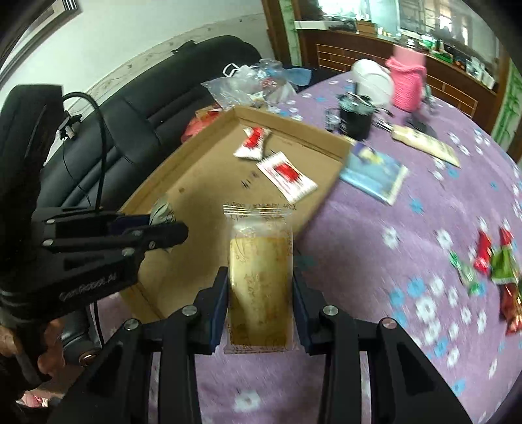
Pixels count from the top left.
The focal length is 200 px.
Raising the minimum range of a depth filter until one of the long packet at x=260, y=324 or the blue booklet is dropped, which goes first? The long packet.
From the camera's view, which of right or left makes the statement 'the blue booklet lies to the ___ of the long packet at x=260, y=324' true? Right.
Which word wrongly describes where the blue booklet is relative to the long packet at x=260, y=324, right or left? Left.
If the image is covered over from the bottom upward, is the long packet at x=260, y=324 hidden before the blue booklet? Yes.
Which is safer from a crop that removes the bottom part of the photo, the long packet at x=260, y=324 or the blue booklet? The blue booklet.
